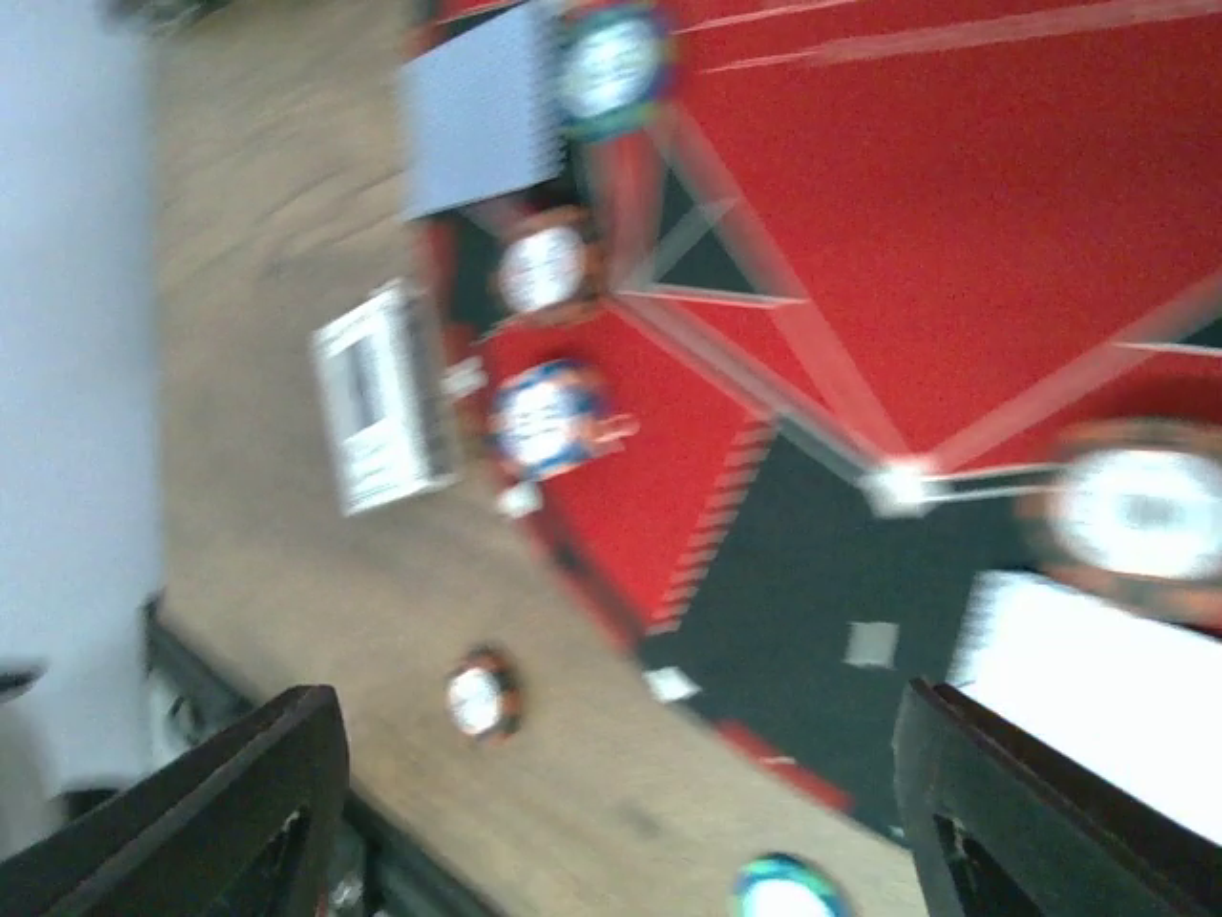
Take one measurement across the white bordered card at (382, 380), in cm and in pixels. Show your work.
Physical size ~ 9.1 cm
Endpoints: (367, 300), (404, 497)
Apparent size = sqrt((404 - 367)**2 + (497 - 300)**2) = 200 px
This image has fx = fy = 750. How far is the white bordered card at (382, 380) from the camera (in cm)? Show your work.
Depth = focal length * physical size / apparent size = 750 * 9.1 / 200 = 34.1 cm
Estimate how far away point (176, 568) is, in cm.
59.9
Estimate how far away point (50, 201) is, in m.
0.569
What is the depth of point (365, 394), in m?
0.343
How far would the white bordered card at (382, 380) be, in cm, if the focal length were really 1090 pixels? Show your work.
Depth = focal length * physical size / apparent size = 1090 * 9.1 / 200 = 49.6 cm
